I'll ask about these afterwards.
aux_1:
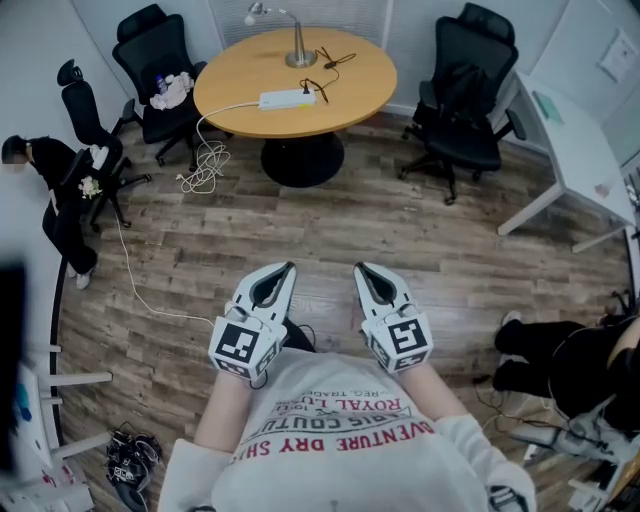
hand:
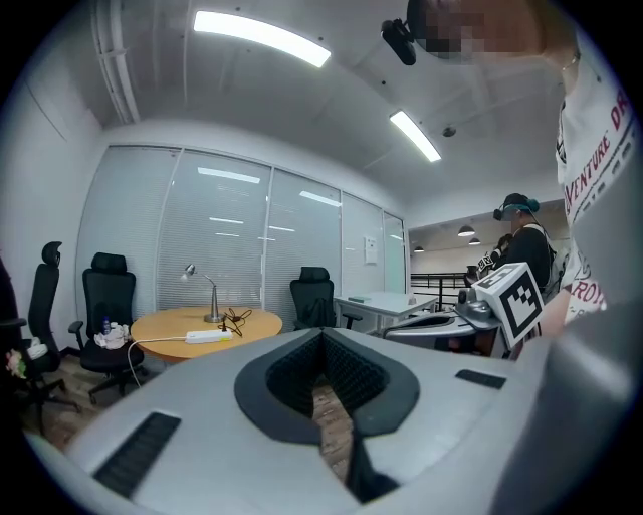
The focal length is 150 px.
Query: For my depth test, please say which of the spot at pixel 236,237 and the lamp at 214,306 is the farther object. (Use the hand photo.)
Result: The spot at pixel 236,237 is the farther one.
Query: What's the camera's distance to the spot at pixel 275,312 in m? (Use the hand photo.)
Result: About 1.58 metres from the camera.
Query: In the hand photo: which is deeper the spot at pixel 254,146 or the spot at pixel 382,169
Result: The spot at pixel 382,169 lies farther out.
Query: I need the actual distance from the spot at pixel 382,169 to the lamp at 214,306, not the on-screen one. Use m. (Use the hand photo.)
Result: ~3.85 metres
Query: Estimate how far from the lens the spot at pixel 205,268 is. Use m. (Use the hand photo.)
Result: Around 1.25 metres.
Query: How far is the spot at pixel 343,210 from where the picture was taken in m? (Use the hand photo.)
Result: 2.28 metres, roughly.
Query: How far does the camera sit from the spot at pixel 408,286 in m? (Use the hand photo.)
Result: About 3.22 metres from the camera.
